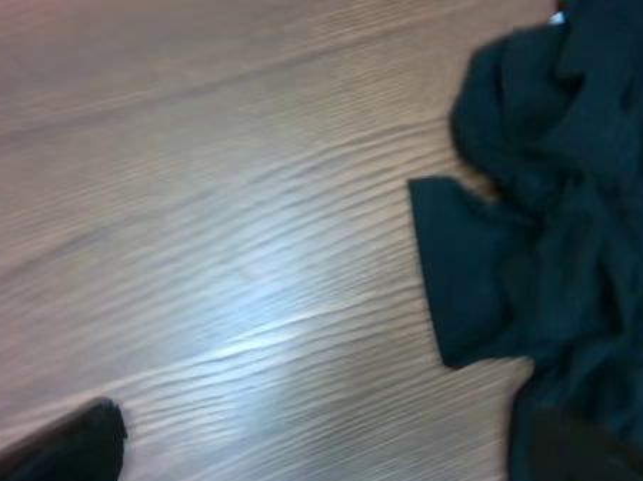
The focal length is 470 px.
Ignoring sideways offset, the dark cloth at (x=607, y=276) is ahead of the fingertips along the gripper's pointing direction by 23.9 centimetres.
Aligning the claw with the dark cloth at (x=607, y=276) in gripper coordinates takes 21.1 centimetres right and 8.7 centimetres down.
